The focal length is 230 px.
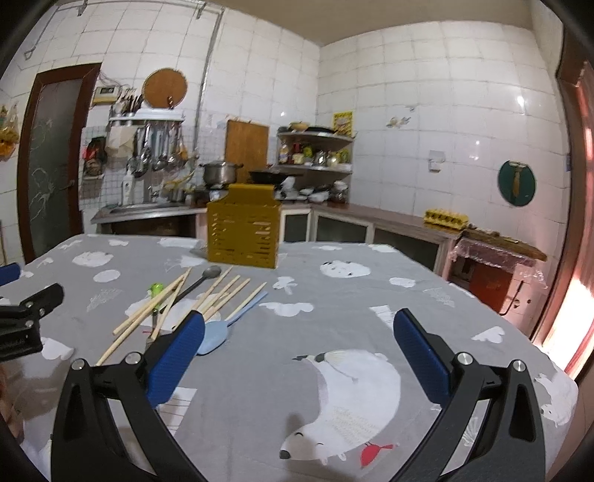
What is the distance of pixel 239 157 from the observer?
182.9 centimetres

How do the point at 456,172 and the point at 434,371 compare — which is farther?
the point at 456,172

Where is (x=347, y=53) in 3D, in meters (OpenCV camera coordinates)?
(0.544, -2.101, 1.834)

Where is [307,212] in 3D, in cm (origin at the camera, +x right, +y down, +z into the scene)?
(7.1, -24.1, 176.6)

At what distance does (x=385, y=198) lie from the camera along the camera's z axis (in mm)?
1902

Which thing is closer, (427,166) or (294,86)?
(427,166)

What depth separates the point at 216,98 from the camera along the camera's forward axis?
5.063ft

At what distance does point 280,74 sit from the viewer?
1.86m

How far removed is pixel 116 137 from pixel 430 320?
5.696 feet

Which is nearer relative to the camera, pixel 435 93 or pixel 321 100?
pixel 435 93

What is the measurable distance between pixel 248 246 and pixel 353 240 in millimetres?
1200

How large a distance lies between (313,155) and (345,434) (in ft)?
7.35

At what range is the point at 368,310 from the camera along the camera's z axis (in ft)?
1.09

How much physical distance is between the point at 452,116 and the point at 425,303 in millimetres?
1765

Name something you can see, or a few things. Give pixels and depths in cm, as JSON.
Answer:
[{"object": "dark-handled metal spoon", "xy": [201, 280], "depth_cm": 37.5}, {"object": "pale blue spatula", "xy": [215, 334], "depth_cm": 24.1}, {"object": "yellow slotted utensil holder", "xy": [243, 239], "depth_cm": 46.0}]

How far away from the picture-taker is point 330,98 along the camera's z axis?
84.23 inches

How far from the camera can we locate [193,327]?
0.09 meters

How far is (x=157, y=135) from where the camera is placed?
4.252 feet
